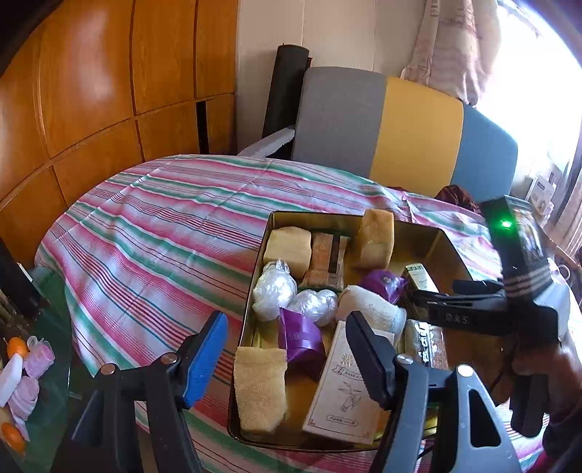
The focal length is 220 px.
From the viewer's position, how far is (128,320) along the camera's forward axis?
0.22m

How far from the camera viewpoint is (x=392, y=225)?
0.824 feet

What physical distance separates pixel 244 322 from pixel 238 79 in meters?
1.47

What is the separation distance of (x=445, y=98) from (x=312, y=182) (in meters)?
0.83

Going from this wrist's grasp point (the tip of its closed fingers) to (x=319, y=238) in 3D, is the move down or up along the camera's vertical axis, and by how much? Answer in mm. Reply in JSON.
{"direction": "up", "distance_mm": 56}

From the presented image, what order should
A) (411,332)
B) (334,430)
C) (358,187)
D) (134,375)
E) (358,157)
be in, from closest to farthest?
(134,375) < (334,430) < (411,332) < (358,187) < (358,157)

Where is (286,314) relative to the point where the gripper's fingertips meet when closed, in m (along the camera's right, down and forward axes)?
(0.000, 0.018, 0.062)

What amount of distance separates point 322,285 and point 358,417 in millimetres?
156

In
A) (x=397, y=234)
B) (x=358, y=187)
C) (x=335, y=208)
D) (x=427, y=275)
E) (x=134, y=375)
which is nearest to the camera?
(x=134, y=375)

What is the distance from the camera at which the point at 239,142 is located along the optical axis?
134.1cm

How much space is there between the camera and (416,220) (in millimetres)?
378

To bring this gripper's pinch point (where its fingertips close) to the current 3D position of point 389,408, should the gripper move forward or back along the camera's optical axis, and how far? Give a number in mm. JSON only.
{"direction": "back", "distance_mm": 72}

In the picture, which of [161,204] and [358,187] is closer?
[161,204]

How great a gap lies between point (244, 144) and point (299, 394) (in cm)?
146.8

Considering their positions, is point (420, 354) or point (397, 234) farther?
point (397, 234)

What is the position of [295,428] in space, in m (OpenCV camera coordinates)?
(0.008, 0.156, 0.157)

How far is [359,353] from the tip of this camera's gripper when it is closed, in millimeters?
52

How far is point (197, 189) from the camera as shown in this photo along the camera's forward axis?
1.508ft

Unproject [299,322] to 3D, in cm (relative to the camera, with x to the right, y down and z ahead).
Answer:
(1.2, 5.8, 18.6)

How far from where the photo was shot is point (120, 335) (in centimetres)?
20.4

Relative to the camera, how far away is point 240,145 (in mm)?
1354

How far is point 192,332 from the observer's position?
0.22 metres

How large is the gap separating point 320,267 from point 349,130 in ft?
2.75

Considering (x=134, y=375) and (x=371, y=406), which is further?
(x=371, y=406)

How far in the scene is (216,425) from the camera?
0.501 ft

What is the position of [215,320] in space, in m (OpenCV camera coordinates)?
(-0.036, 0.033, 0.105)

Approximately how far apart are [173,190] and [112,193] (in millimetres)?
215
